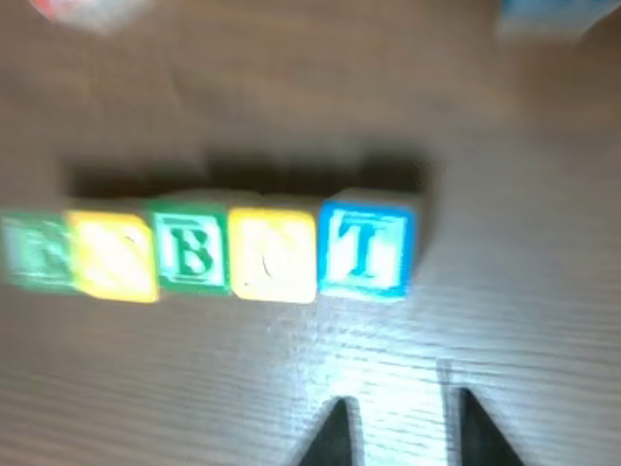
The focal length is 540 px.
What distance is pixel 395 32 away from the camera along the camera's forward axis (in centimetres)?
20.2

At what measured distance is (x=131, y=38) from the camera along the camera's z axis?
0.238 m

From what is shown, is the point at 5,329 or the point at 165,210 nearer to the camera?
the point at 165,210

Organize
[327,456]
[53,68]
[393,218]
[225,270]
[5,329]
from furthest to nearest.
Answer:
[5,329]
[53,68]
[225,270]
[393,218]
[327,456]

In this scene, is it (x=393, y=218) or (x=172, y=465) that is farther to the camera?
(x=172, y=465)

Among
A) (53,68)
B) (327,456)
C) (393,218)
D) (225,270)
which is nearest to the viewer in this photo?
(327,456)

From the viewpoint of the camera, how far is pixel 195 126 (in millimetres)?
235

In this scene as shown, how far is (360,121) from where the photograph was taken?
21.2 centimetres

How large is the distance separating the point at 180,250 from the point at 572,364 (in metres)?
0.159

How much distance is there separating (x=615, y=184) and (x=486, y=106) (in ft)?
0.184

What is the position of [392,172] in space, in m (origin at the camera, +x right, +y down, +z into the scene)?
(0.033, -0.024, 0.211)

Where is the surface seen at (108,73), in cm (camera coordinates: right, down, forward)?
(-8.5, -6.8, 24.4)

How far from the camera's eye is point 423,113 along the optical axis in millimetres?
203

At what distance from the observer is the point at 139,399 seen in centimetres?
26.7

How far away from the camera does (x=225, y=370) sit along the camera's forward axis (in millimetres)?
250

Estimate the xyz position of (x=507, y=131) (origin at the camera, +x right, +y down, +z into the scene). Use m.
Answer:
(0.075, -0.038, 0.194)

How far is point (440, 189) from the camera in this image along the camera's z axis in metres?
0.206

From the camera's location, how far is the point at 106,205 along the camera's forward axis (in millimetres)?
256

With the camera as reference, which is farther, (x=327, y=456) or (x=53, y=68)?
(x=53, y=68)

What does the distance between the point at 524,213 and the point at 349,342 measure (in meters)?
0.090

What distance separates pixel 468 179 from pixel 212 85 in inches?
4.39

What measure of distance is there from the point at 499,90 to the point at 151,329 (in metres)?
0.185
